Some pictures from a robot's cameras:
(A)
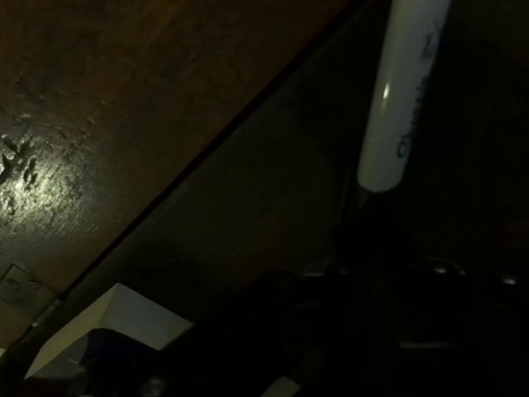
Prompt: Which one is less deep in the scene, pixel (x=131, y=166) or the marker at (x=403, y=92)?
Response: That's the marker at (x=403, y=92).

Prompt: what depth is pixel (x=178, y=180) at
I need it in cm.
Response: That's 18.8 cm.

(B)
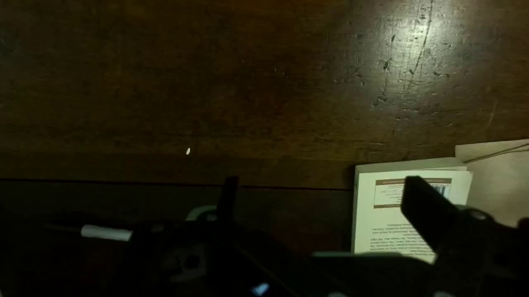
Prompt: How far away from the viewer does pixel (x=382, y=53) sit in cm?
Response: Maybe 32.4 cm.

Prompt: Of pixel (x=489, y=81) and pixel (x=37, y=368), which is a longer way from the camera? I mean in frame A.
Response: Pixel (x=37, y=368) is further.

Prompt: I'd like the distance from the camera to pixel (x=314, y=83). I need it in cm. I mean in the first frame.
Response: Pixel (x=314, y=83) sits about 14.6 cm away.

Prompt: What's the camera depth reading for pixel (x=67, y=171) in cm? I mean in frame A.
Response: Estimated at 19.7 cm.

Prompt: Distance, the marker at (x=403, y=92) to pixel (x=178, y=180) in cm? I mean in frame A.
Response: Straight line: 10.6 cm.

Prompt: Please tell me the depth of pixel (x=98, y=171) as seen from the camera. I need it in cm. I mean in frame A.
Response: Around 19.3 cm.

